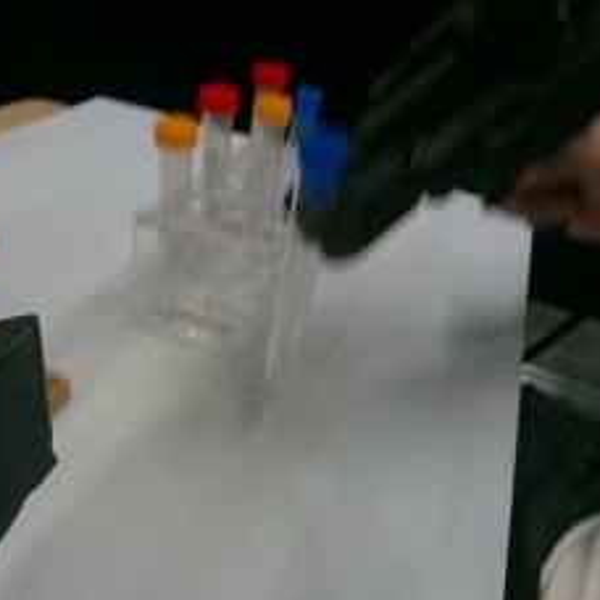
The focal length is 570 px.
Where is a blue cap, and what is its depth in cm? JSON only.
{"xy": [325, 146], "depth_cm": 18.6}
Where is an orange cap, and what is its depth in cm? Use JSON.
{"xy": [177, 127], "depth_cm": 27.3}
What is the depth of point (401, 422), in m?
0.301
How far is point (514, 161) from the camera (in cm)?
19.0
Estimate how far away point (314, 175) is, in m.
0.189
